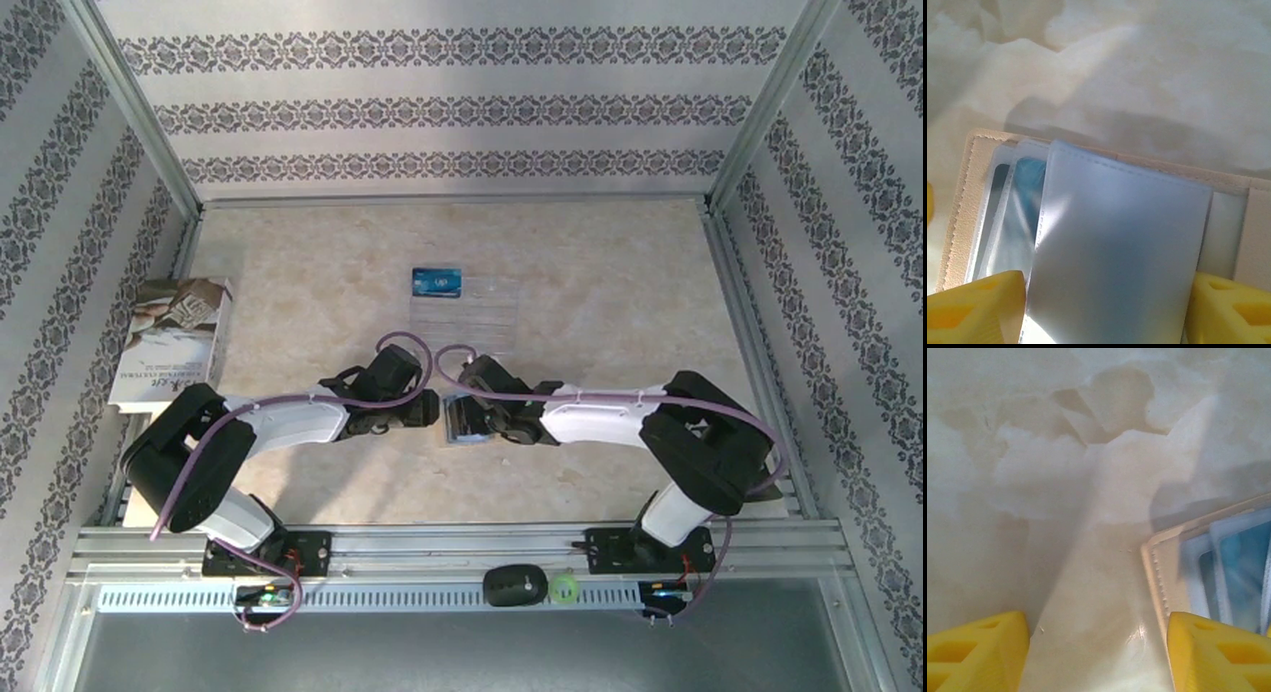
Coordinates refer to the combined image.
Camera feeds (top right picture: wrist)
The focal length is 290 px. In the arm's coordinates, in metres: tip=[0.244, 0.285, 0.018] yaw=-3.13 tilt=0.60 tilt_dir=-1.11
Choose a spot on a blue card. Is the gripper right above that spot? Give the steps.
Blue card: at (1026, 189)
Where the gripper would land: (1103, 286)
Error right in the picture: about -0.026 m
Error up in the picture: about 0.031 m
Picture right, in the arm's axes = (cos(yaw), sin(yaw)) = (cos(-3.13), sin(-3.13)) = (-1.000, -0.012)
Picture up, in the arm's axes = (-sin(yaw), cos(yaw)) = (0.012, -1.000)
Move = error right * picture right + error up * picture up = -0.026 * (-1.000, -0.012) + 0.031 * (0.012, -1.000) = (0.026, -0.031) m
Target = tip + move = (0.244, 0.285) + (0.026, -0.031) = (0.270, 0.254) m
Length of the move = sqrt(0.026^2 + (-0.031)^2) = 0.040 m
Lined up (within 0.02 m)? 0.040 >= 0.02, so no
